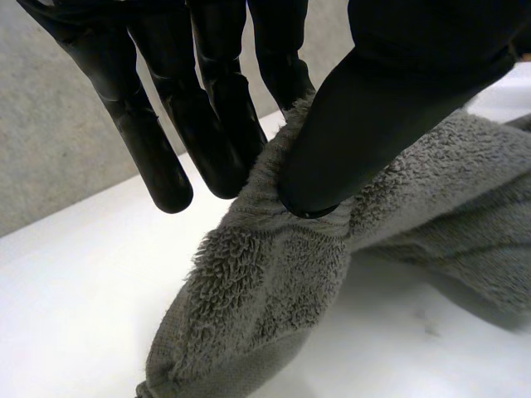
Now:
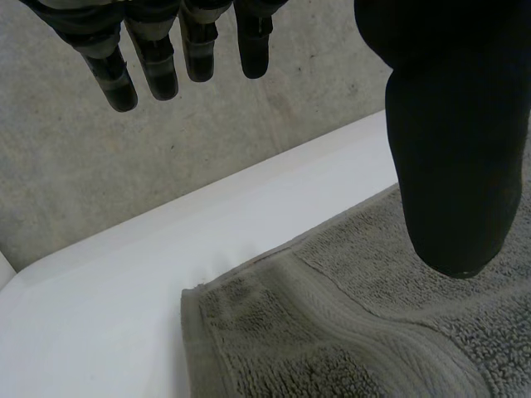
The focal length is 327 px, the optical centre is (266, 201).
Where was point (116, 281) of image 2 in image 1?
[10, 293]
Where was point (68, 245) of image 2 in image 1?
out of view
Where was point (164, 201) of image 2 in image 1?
[60, 208]
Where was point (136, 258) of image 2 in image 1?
[31, 269]
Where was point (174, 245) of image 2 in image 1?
[70, 254]
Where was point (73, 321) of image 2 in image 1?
out of view
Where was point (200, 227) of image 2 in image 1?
[95, 234]
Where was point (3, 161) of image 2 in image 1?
out of view
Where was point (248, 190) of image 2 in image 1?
[143, 195]
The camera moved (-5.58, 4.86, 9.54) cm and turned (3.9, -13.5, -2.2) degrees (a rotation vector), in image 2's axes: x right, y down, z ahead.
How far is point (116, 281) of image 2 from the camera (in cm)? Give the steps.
Match in image 1: (10, 293)
Lens distortion: small
Without the rotation = (10, 293) rotated by (-3.9, 13.5, 2.2) degrees = (110, 296)
Shift in y = 296 - 281 = 15 px
Pixels from centre = 296 - 201 = 95 px
Depth = (focal length × move down - pixels from centre × move ahead) / shift = (327 × 4.86 - 95 × 9.54) / 15 = (1589.22 - 906.3) / 15 = 682.92 / 15 = 45.5 cm
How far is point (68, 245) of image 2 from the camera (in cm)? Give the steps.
Match in image 1: out of view, so can't triangulate
Depth by eye ≈ 62.3 cm
